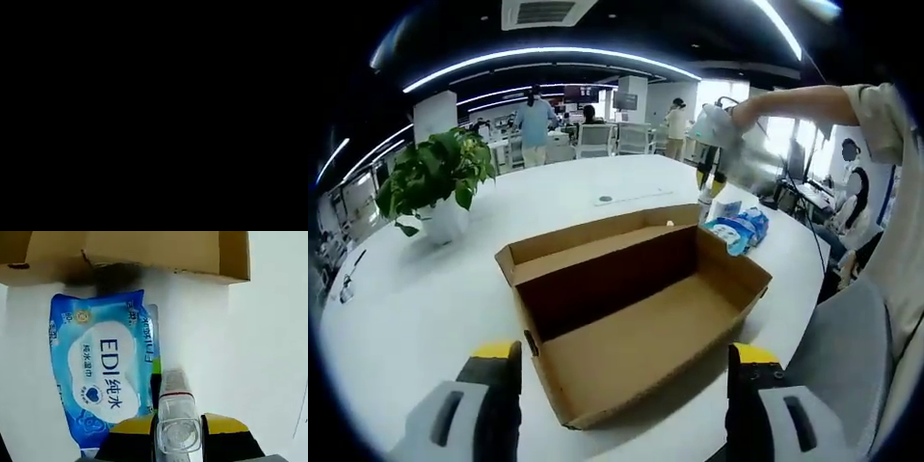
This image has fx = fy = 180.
I want to know how far the wipes pack at (101,369) is from point (292,458). Roughly is fine. -> Estimated: 376 millimetres.
Estimate depth: point (224,398). Roughly is fine. -> It's about 223 millimetres away.
Tell me the distance from the viewpoint to the wipes pack at (101,369). Roughly is fine. -> 184 millimetres.
Between point (292,295) and point (292,458), what's closest to the camera? -> Going with point (292,295).
For this image, determine the depth of point (142,312). Roughly is fine. -> 179 millimetres, roughly.
